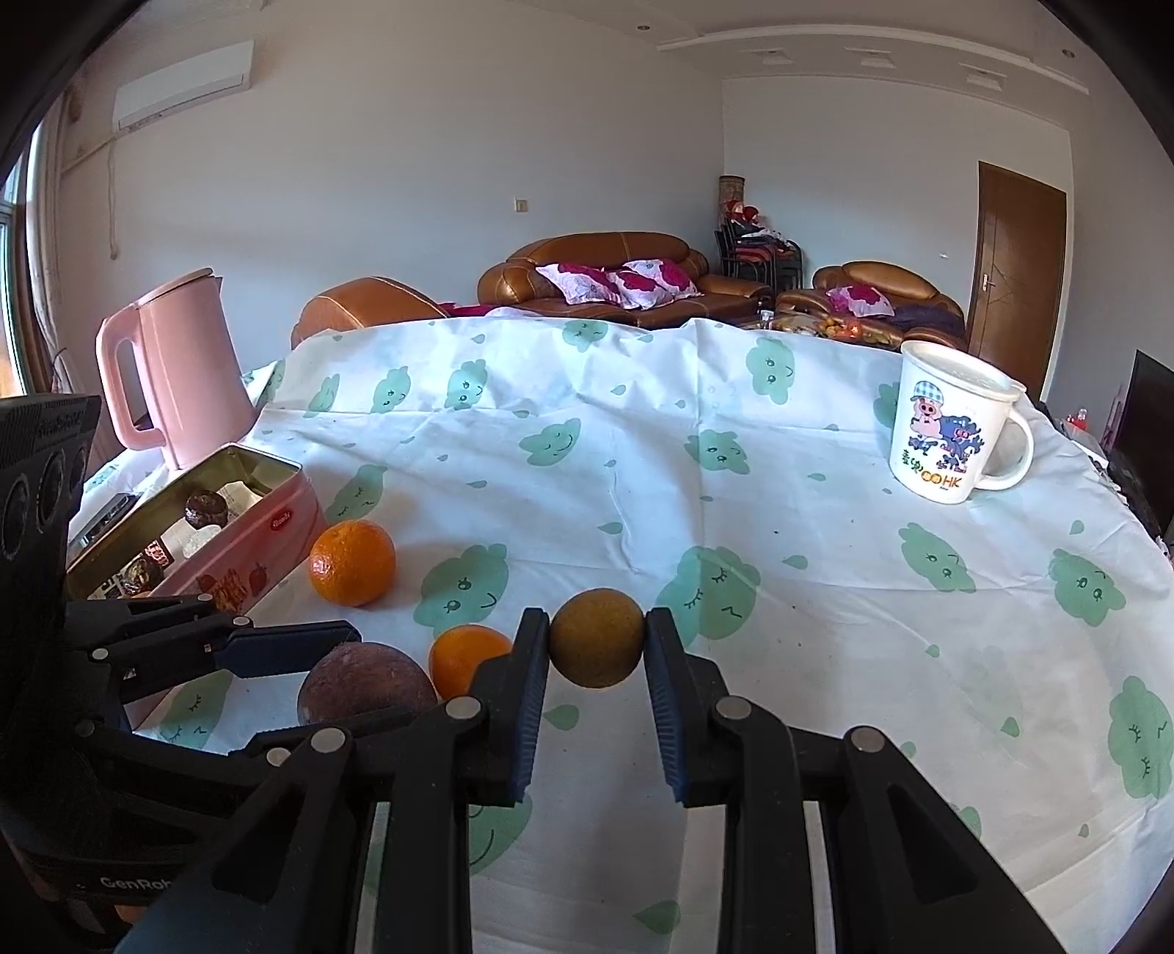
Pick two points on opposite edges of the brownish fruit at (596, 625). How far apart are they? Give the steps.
Physical size ≈ 2.7 cm
Endpoints: (596, 588), (596, 687)
Size in pixels = 687 - 588 = 99 px
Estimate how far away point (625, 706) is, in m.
0.158
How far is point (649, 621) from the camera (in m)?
0.113
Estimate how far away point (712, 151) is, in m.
3.363
